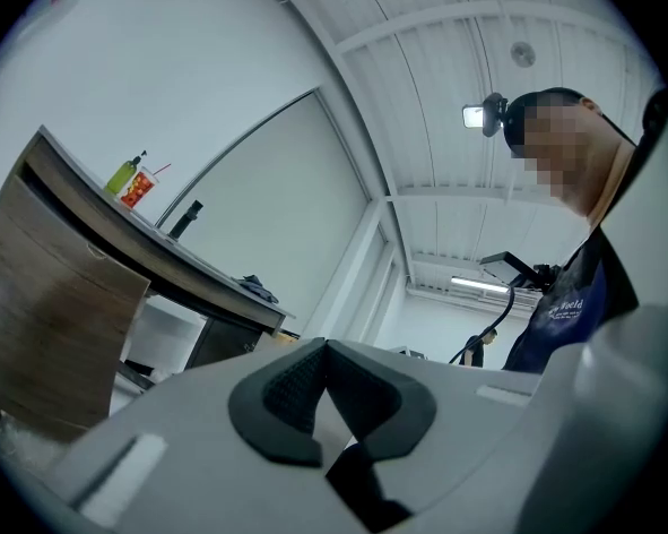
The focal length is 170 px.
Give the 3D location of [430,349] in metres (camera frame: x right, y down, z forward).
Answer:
(2.376, 2.033, 3.745)

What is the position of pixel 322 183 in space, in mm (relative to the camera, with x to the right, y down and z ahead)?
(-108, -837, 1597)

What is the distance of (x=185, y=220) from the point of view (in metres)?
0.52

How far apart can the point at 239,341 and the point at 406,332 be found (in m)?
4.48

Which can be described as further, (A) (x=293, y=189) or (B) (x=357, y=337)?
(B) (x=357, y=337)

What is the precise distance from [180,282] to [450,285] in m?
5.04

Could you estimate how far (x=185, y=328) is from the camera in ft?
2.23

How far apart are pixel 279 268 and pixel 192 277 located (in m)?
1.09

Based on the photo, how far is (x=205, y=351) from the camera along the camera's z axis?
62.3cm

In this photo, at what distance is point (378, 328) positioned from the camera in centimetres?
325.3

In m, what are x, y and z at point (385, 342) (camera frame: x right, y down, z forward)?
(1.226, 1.767, 3.787)

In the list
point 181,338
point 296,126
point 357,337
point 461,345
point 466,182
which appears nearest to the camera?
point 181,338

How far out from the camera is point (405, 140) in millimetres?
1707

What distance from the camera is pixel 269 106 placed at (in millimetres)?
803

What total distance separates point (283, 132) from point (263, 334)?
145.3 cm

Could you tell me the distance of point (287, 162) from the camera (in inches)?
47.97

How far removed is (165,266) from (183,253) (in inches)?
1.76

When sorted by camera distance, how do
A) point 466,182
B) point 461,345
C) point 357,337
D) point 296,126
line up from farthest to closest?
point 461,345 → point 357,337 → point 466,182 → point 296,126

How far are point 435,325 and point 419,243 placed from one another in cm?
224.4

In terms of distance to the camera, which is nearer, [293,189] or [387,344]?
[293,189]

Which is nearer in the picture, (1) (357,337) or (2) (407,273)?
(1) (357,337)

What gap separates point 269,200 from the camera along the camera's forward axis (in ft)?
3.85

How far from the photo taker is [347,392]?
88 mm
